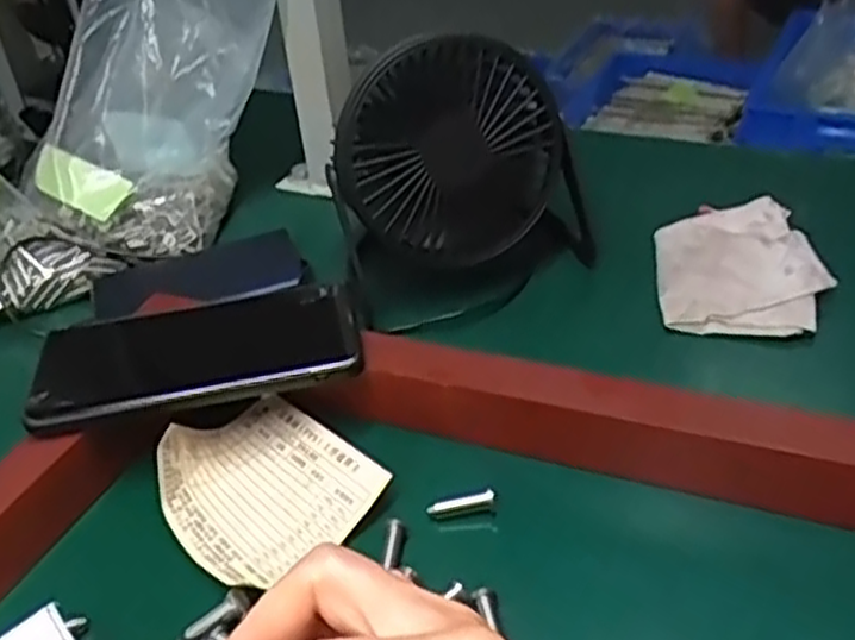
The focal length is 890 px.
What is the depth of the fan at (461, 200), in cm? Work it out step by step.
Edge pixels: (414, 38), (484, 306)
True size ≈ 16.3 cm
Size in pixels = √((484 − 414)² + (306 − 38)²) = 277 px
Distance from the camera = focal length × true size ÷ size in pixels = 890 × 16.3 ÷ 277 = 52.4 cm
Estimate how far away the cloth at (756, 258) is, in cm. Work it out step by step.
Edge pixels: (656, 281), (837, 281)
True size ≈ 10.4 cm
Size in pixels = 837 − 656 = 181 px
Distance from the camera = focal length × true size ÷ size in pixels = 890 × 10.4 ÷ 181 = 51.1 cm
